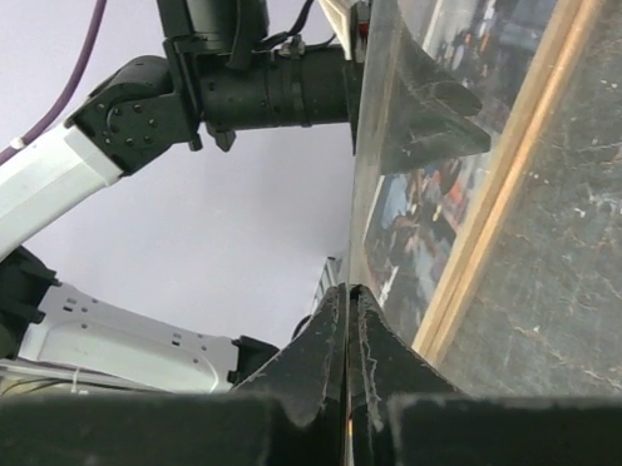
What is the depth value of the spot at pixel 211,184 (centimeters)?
About 84.4 centimeters.
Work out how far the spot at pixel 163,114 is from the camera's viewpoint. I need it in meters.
About 0.387 meters.
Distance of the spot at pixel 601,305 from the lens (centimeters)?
About 26.9 centimeters.
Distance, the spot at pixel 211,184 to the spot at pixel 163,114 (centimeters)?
About 46.0 centimeters.
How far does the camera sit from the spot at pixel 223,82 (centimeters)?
About 38.5 centimeters.
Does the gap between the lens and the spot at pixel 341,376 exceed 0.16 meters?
No.
